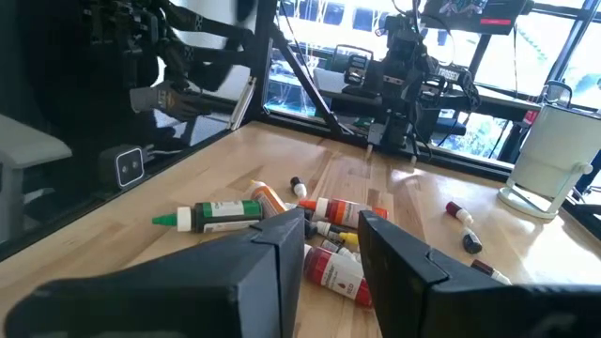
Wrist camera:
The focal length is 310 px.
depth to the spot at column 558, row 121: 51.9 cm
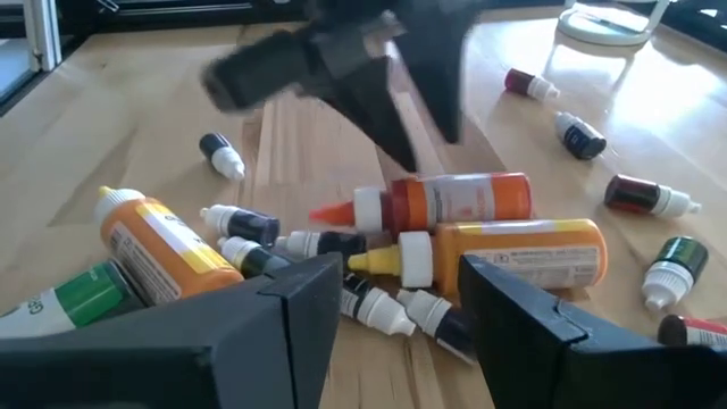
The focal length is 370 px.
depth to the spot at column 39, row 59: 38.6 cm
